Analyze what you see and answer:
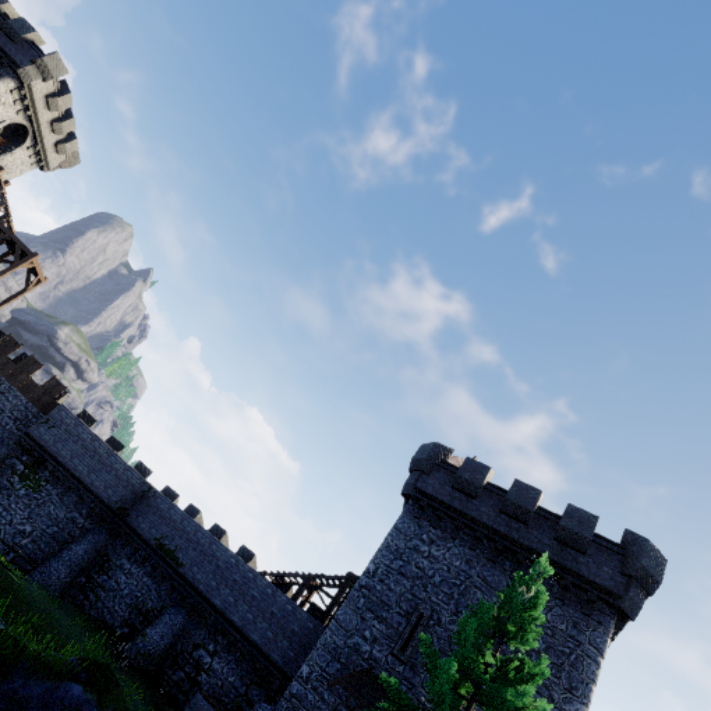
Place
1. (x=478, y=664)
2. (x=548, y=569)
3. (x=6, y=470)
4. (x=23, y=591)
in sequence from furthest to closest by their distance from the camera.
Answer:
(x=6, y=470) > (x=23, y=591) > (x=548, y=569) > (x=478, y=664)

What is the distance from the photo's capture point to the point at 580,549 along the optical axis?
1936cm

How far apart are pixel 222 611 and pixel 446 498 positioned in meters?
13.5

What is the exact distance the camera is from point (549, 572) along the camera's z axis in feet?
40.9

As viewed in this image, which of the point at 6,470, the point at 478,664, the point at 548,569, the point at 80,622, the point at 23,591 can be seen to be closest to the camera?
the point at 478,664

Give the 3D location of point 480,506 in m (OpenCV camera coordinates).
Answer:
(6.13, 7.42, 21.79)

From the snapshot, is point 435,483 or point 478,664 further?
point 435,483

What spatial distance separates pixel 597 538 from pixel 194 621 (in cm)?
2102

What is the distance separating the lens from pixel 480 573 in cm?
2009

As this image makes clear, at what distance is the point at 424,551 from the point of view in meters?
21.2

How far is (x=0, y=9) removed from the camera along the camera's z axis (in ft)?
103

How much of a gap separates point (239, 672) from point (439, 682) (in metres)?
16.7

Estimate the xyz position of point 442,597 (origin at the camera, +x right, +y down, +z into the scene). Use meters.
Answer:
(3.88, 10.71, 19.65)

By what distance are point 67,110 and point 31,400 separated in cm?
2429

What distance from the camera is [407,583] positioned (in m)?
20.3

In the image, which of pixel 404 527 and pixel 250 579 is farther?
pixel 250 579

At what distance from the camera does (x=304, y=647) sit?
21.9m

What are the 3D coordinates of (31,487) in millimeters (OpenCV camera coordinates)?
(-20422, 8334, 27971)

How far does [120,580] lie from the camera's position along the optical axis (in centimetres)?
2653

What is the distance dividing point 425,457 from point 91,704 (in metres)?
17.0

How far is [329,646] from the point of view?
19.1 metres

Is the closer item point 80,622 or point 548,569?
point 548,569

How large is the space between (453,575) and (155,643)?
15697 millimetres
